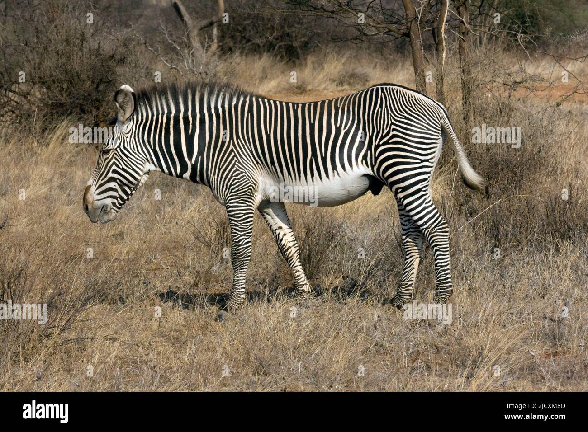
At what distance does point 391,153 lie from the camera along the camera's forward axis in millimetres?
9430

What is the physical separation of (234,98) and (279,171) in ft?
2.44

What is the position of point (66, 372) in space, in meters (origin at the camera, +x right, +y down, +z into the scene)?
(-1.46, 1.00, 8.31)

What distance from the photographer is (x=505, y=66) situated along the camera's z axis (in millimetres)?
16109

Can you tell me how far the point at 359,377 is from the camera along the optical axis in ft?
26.5

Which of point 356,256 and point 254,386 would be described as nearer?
point 254,386

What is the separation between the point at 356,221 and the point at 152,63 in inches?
544

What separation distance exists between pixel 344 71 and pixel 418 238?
2219cm

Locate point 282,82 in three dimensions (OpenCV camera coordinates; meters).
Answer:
(-0.28, -3.16, 30.80)

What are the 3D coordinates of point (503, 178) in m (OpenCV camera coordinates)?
(2.15, -0.39, 13.34)

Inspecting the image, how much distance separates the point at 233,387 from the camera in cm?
792

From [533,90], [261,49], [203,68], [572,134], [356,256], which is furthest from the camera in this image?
[261,49]

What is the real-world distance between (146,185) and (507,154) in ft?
18.2

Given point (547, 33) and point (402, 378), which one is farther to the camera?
point (547, 33)

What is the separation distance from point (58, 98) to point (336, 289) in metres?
9.65

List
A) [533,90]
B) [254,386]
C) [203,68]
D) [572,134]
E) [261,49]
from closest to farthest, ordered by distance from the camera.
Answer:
[254,386], [533,90], [572,134], [203,68], [261,49]

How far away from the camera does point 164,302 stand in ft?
35.4

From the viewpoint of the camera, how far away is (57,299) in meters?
9.23

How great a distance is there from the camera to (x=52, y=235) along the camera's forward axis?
42.0 feet

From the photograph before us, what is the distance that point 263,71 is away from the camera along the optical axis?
107ft

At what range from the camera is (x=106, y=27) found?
23.2 m

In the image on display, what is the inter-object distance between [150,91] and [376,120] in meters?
1.86

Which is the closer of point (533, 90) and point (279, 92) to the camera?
point (533, 90)
